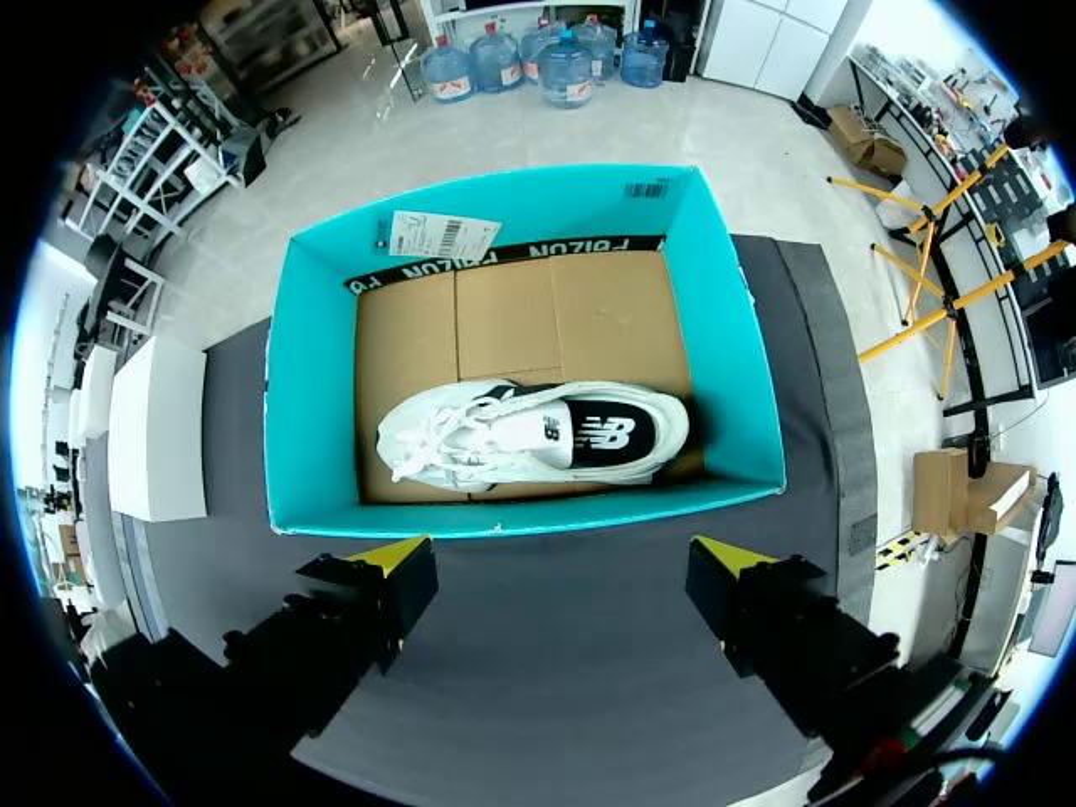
The white shoe is approximately 7.6cm in width.
